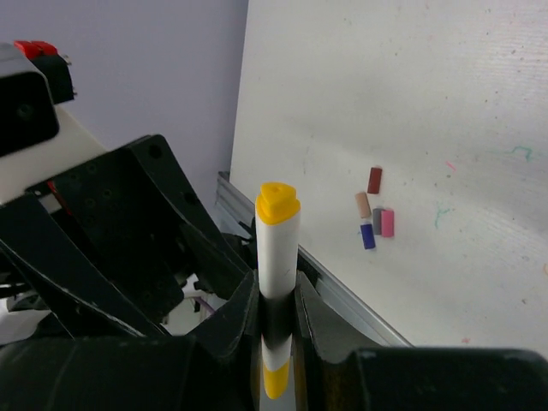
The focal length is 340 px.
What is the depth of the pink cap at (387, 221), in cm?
39.2
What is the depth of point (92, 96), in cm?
59.0
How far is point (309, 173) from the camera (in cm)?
51.0
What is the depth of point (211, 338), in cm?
7.8
